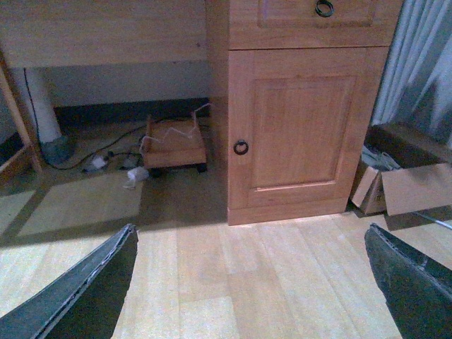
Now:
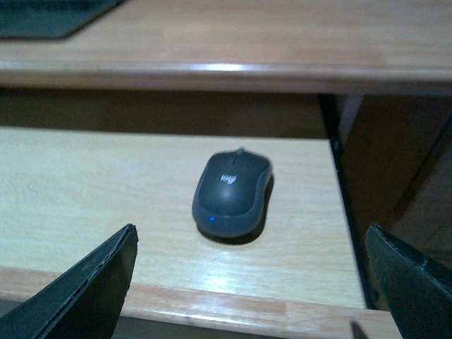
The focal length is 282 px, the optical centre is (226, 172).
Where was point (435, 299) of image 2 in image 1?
on the gripper
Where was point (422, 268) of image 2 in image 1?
on the gripper
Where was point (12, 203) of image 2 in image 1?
out of view
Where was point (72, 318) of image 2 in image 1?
on the gripper
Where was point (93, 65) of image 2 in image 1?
out of view
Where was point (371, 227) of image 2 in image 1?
on the gripper
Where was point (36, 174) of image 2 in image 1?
out of view
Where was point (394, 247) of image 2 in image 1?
on the gripper
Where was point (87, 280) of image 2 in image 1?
on the gripper
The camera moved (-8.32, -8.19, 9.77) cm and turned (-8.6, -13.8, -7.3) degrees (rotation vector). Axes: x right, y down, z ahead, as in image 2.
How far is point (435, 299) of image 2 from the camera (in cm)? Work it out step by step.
Match in image 1: it moves with the camera, so can't triangulate
Depth ~ 7.2 cm
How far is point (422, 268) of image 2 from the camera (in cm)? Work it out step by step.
Match in image 1: it moves with the camera, so can't triangulate
Depth ~ 7.6 cm
